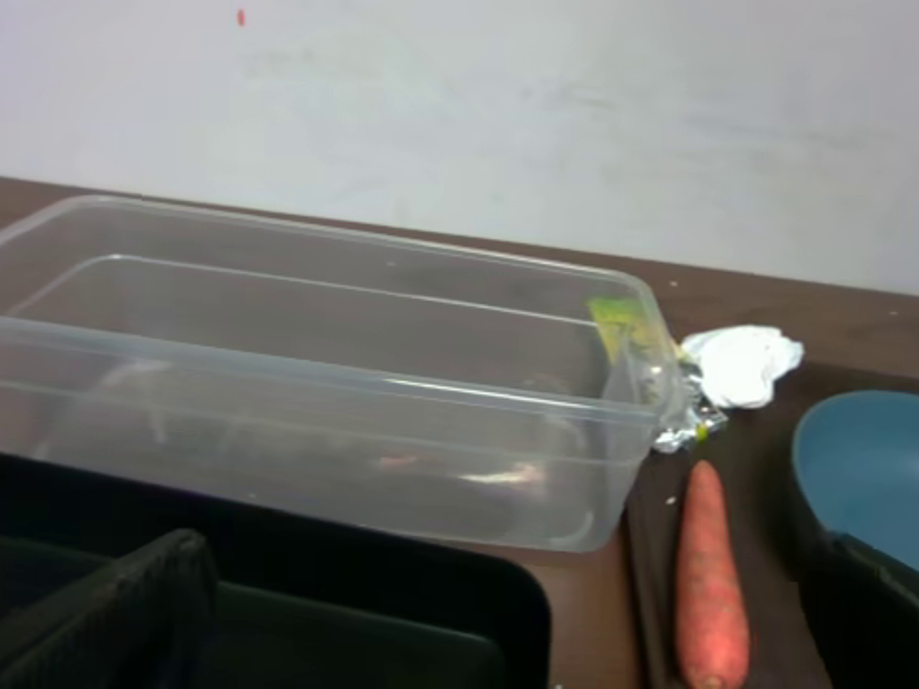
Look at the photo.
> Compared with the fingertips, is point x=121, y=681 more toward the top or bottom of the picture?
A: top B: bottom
B
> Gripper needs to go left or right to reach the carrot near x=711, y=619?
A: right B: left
A
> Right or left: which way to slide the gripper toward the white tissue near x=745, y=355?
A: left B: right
B
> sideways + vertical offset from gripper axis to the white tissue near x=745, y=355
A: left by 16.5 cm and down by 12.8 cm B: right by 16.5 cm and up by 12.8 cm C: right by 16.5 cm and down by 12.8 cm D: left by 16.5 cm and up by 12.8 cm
C
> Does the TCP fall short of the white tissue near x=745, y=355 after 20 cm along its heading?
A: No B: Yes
B
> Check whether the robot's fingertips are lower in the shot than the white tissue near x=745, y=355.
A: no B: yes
B
